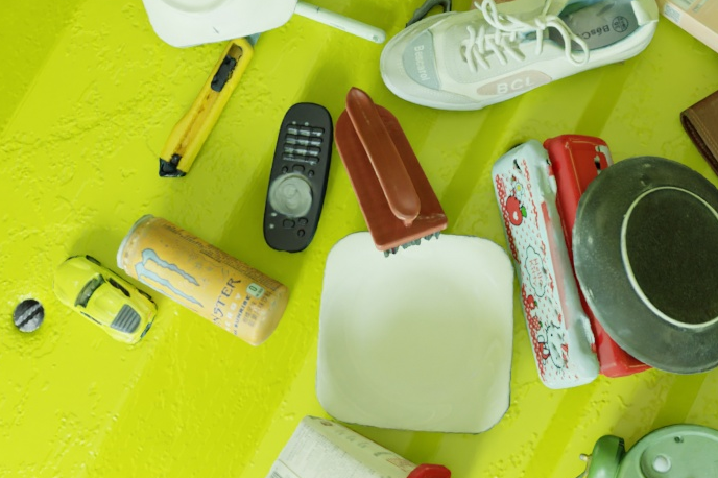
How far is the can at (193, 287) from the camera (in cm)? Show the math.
Opposite edges: (126, 234), (279, 321)
True size across the view ≈ 15.2 cm
Size in pixels = √((279 − 126)² + (321 − 234)²) = 176 px
Focal length ≈ 960 px
Distance from the camera = focal length × true size ÷ size in pixels = 960 × 15.2 ÷ 176 = 82.9 cm
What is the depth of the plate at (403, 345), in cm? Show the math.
Opposite edges: (442, 232), (442, 432)
True size across the view ≈ 16.9 cm
Size in pixels = 432 − 232 = 200 px
Distance from the camera = focal length × true size ÷ size in pixels = 960 × 16.9 ÷ 200 = 81.1 cm
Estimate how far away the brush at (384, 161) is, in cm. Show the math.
Opposite edges: (351, 88), (415, 242)
True size across the view ≈ 14.1 cm
Size in pixels = √((415 − 351)² + (242 − 88)²) = 167 px
Distance from the camera = focal length × true size ÷ size in pixels = 960 × 14.1 ÷ 167 = 81.1 cm
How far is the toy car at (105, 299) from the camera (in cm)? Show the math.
Opposite edges: (58, 266), (150, 328)
True size across the view ≈ 9.9 cm
Size in pixels = √((150 − 58)² + (328 − 266)²) = 111 px
Distance from the camera = focal length × true size ÷ size in pixels = 960 × 9.9 ÷ 111 = 85.6 cm
